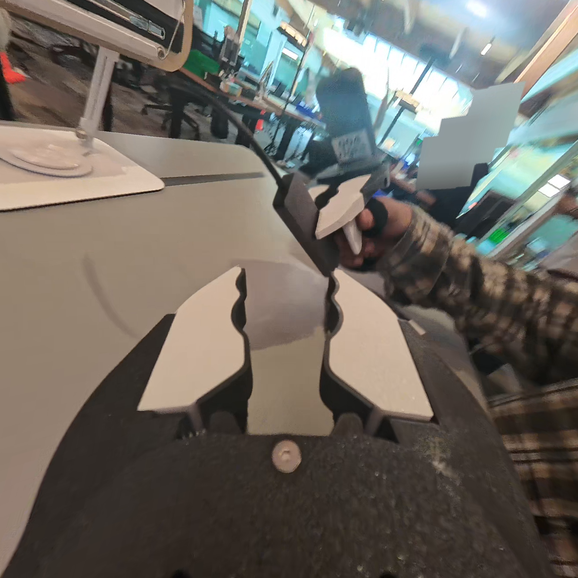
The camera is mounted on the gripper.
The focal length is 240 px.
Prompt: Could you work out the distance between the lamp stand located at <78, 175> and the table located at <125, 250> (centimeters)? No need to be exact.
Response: 14 cm or so.

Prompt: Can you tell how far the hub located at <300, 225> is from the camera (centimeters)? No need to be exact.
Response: The camera is 18 cm from the hub located at <300, 225>.

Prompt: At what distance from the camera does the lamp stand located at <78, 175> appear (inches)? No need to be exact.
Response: Looks like 12 in.

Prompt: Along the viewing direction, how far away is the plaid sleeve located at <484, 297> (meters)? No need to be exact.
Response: 0.35 m from the camera.

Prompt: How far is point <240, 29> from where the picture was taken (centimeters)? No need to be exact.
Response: Estimated at 469 cm.

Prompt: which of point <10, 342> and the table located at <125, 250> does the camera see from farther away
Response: The table located at <125, 250> is farther.

